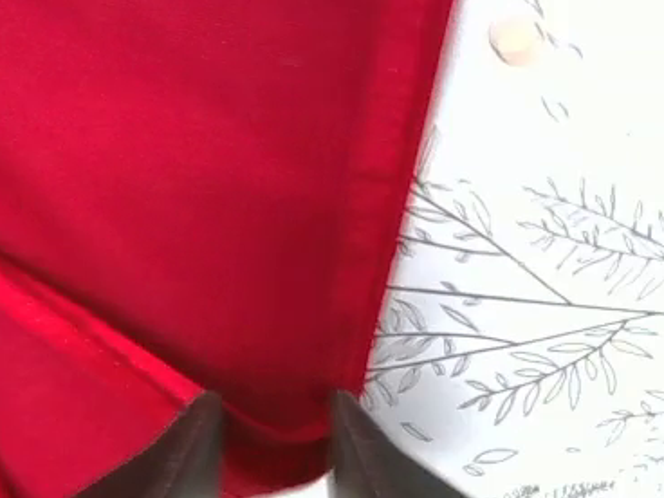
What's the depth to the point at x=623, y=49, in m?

0.133 m.

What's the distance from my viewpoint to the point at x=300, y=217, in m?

0.150 m.

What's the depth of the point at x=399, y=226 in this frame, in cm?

14.7 cm.

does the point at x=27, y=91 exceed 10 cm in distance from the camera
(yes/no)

Yes.

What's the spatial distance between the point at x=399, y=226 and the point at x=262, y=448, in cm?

6.2 cm.

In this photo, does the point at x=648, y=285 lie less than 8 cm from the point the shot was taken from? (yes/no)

No.

